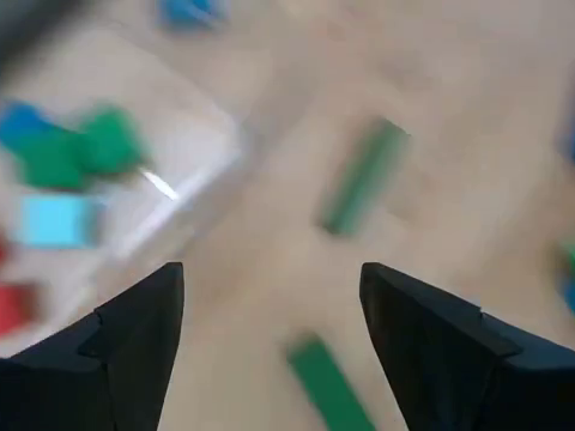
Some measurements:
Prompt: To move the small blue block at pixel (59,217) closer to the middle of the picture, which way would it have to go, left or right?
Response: right

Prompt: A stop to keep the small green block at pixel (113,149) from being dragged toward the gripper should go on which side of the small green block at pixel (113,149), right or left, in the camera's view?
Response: right

